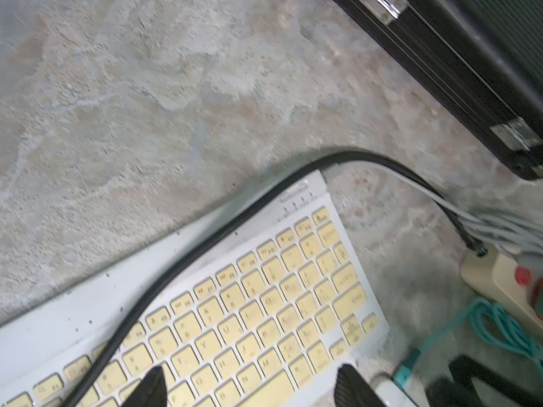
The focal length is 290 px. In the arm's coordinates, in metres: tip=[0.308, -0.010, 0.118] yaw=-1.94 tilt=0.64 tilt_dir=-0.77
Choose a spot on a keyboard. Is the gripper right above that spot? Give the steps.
Keyboard: pixel (250, 332)
Spot straight below the gripper: (205, 303)
Error right in the picture ≈ 0.031 m
Error up in the picture ≈ -0.020 m
Picture right, in the arm's axes = (cos(yaw), sin(yaw)) = (cos(-1.94), sin(-1.94)) = (-0.361, -0.933)
Picture up, in the arm's axes = (-sin(yaw), cos(yaw)) = (0.933, -0.361)
Move = error right × picture right + error up × picture up = 0.031 × (-0.361, -0.933) + (-0.020) × (0.933, -0.361) = (-0.030, -0.022) m
Goal = tip + move = (0.308, -0.010) + (-0.030, -0.022) = (0.278, -0.032) m
Distance to move = √((-0.030)² + (-0.022)²) = 0.037 m
Lined up (within 0.02 m)? 0.037 ≥ 0.02, so no
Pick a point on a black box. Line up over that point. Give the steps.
Black box: pixel (509, 22)
Spot straight below the gripper: (205, 303)
Error right in the picture ≈ 0.218 m
Error up in the picture ≈ 0.194 m
Picture right, in the arm's axes = (cos(yaw), sin(yaw)) = (cos(-1.94), sin(-1.94)) = (-0.361, -0.933)
Picture up, in the arm's axes = (-sin(yaw), cos(yaw)) = (0.933, -0.361)
Move = error right × picture right + error up × picture up = 0.218 × (-0.361, -0.933) + 0.194 × (0.933, -0.361) = (0.102, -0.273) m
Goal = tip + move = (0.308, -0.010) + (0.102, -0.273) = (0.410, -0.283) m
Distance to move = √(0.102² + (-0.273)²) = 0.291 m
Lined up already (within 0.02 m)? 0.291 ≥ 0.02, so no
